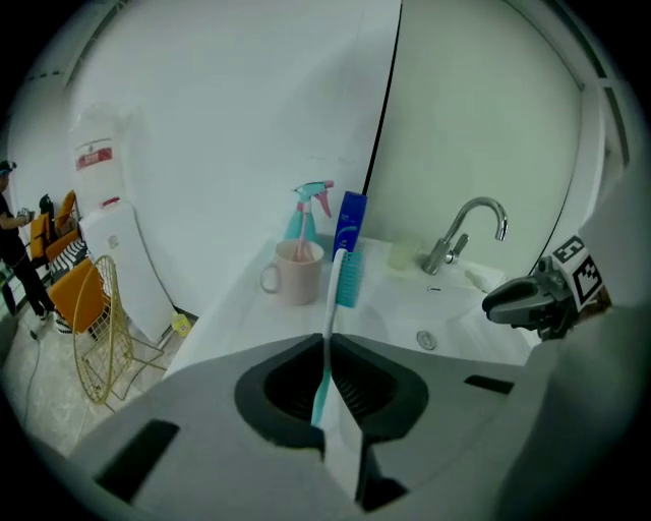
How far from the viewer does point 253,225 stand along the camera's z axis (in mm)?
451

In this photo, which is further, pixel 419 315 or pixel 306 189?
pixel 419 315

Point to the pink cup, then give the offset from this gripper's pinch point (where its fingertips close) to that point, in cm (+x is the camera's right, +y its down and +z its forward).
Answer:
(297, 272), offset (-5.0, -3.4, 11.5)

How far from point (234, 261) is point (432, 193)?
2.615 ft

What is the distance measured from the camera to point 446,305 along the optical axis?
412 mm

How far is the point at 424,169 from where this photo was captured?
45.3 centimetres

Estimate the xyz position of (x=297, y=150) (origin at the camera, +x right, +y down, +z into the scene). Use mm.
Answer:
(-72, -277, 338)

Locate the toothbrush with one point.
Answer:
[331,305]

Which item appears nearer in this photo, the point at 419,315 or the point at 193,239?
the point at 419,315

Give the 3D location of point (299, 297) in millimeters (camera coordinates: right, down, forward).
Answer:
(-44, 65, 253)

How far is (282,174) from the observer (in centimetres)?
37.2

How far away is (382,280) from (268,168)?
1.395 feet

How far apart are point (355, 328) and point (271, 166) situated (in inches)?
18.70

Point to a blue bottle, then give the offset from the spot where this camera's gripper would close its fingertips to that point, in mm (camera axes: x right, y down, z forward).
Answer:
[351,219], offset (49, -142, 222)

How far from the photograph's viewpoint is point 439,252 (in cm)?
37.9

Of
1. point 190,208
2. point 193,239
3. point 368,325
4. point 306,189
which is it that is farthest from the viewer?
point 193,239

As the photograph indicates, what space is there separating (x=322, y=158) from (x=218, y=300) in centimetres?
38.5

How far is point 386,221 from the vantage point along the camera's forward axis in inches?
22.15

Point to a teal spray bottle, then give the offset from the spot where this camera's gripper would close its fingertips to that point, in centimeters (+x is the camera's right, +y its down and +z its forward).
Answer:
(307, 190), offset (-4.4, -19.0, 18.0)

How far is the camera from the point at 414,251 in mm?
364

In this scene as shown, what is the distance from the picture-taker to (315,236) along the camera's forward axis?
361 millimetres
